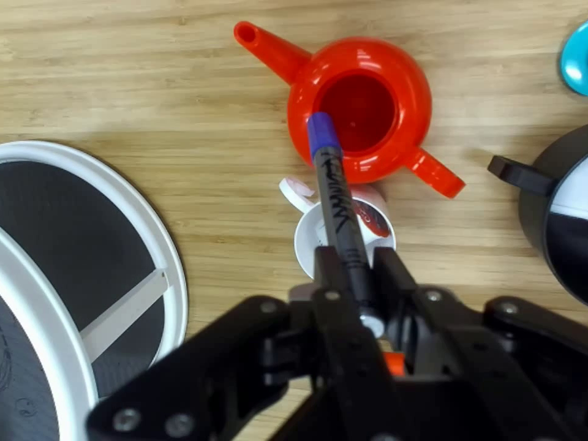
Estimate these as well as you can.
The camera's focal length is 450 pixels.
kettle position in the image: <409, 117>
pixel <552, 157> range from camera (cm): 33
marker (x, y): <338, 196>
